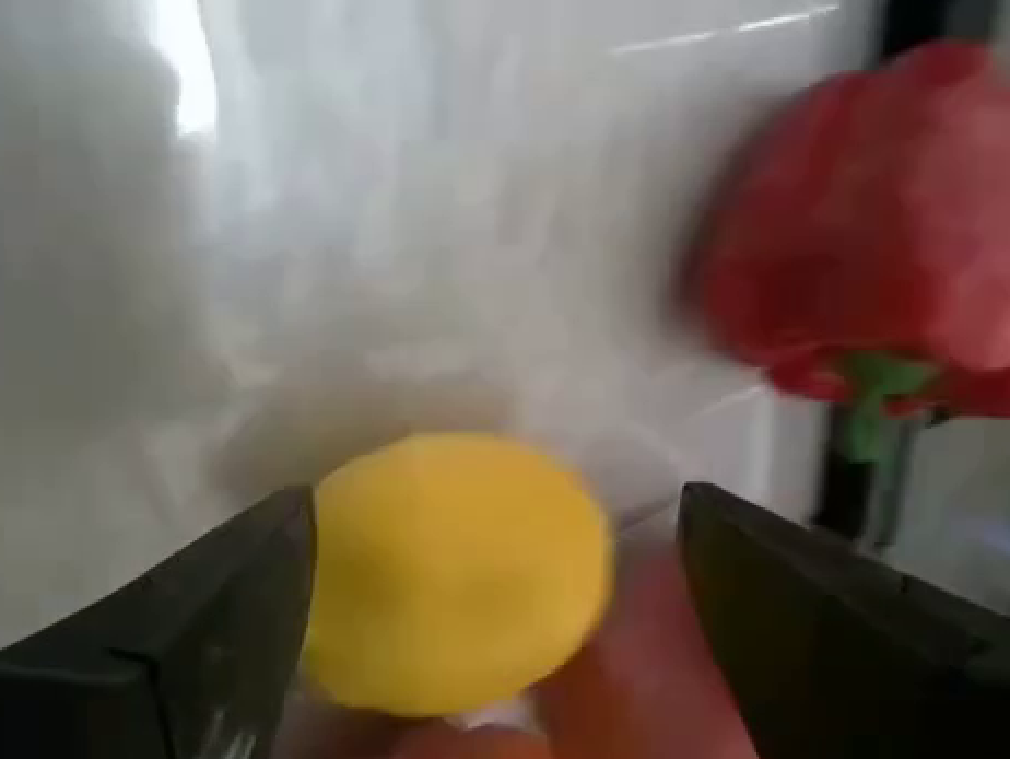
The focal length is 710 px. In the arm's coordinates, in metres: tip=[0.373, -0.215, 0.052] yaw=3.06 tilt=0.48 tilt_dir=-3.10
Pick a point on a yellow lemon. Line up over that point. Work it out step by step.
Yellow lemon: pixel (457, 574)
Spot straight below the gripper: (443, 477)
Offset right in the picture ≈ -0.002 m
Offset up in the picture ≈ -0.014 m
Picture right, in the arm's axes = (cos(yaw), sin(yaw)) = (cos(3.06), sin(3.06)) = (-0.997, 0.082)
Picture up, in the arm's axes = (-sin(yaw), cos(yaw)) = (-0.082, -0.997)
Move = offset right × picture right + offset up × picture up = -0.002 × (-0.997, 0.082) + (-0.014) × (-0.082, -0.997) = (0.003, 0.014) m
Goal = tip + move = (0.373, -0.215) + (0.003, 0.014) = (0.376, -0.201) m
Distance to move = √(0.003² + 0.014²) = 0.014 m
Lined up before the move (within 0.02 m)? 0.014 < 0.02, so yes
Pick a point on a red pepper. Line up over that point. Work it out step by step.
Red pepper: pixel (908, 261)
Spot straight below the gripper: (443, 477)
Offset right in the picture ≈ 0.085 m
Offset up in the picture ≈ 0.036 m
Picture right, in the arm's axes = (cos(yaw), sin(yaw)) = (cos(3.06), sin(3.06)) = (-0.997, 0.082)
Picture up, in the arm's axes = (-sin(yaw), cos(yaw)) = (-0.082, -0.997)
Move = offset right × picture right + offset up × picture up = 0.085 × (-0.997, 0.082) + 0.036 × (-0.082, -0.997) = (-0.088, -0.029) m
Goal = tip + move = (0.373, -0.215) + (-0.088, -0.029) = (0.285, -0.244) m
Distance to move = √((-0.088)² + (-0.029)²) = 0.093 m
Lined up before the move (within 0.02 m)? 0.093 ≥ 0.02, so no
